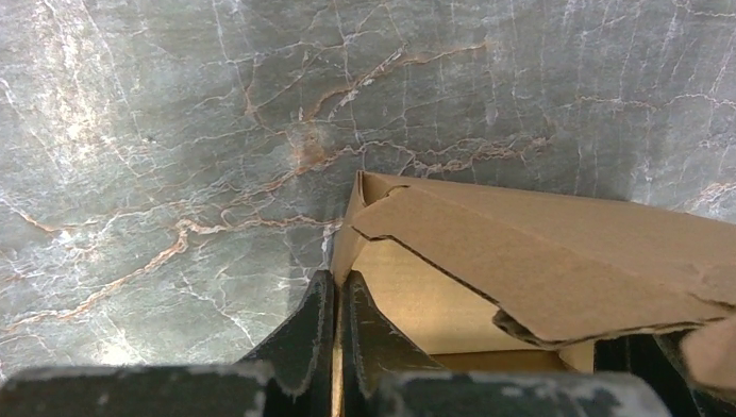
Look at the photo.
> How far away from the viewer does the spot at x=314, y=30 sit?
Around 134 millimeters.
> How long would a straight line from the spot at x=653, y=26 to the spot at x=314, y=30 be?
Estimated: 125 millimeters.
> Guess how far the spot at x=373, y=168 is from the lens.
157 millimeters.
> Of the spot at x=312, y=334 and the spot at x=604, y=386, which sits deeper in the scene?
That would be the spot at x=312, y=334.
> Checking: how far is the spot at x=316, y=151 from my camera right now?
The spot at x=316, y=151 sits about 148 millimeters away.
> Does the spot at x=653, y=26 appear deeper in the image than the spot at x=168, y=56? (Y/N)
Y.
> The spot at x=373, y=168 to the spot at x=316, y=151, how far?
Roughly 21 millimeters.
